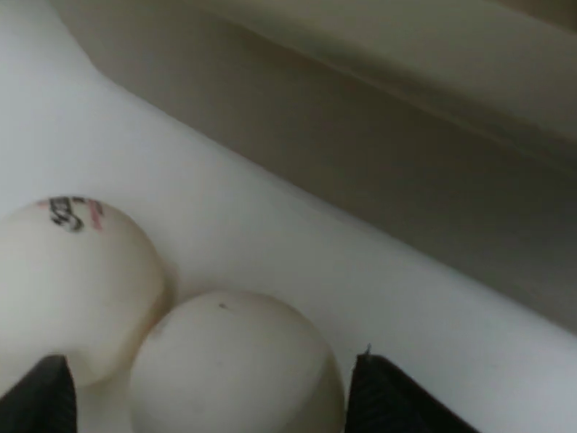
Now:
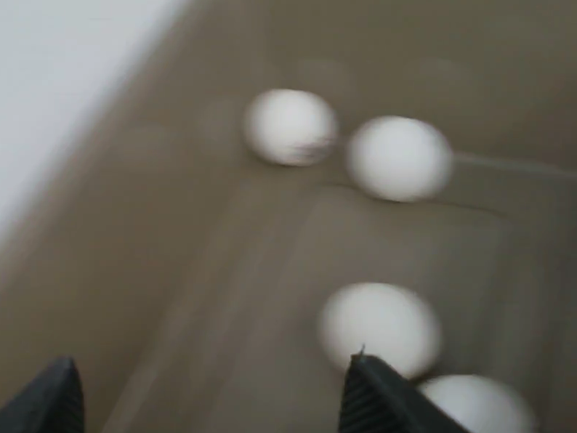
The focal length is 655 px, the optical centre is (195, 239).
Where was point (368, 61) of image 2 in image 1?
out of view
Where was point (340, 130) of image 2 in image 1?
out of view
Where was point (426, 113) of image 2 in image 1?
out of view
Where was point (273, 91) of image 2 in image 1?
out of view
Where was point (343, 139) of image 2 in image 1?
out of view
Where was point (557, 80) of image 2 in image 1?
out of view
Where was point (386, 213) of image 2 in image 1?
out of view
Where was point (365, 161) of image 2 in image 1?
out of view
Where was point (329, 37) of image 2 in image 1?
out of view
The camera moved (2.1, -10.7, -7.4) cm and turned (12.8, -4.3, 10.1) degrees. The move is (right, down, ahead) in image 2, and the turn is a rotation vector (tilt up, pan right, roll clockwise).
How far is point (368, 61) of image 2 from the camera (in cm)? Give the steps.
Same point in image 1: out of view, so can't triangulate
Estimated depth ≈ 31.3 cm
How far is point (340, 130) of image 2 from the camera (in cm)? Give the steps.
Same point in image 1: out of view, so can't triangulate
Estimated depth ≈ 35.6 cm
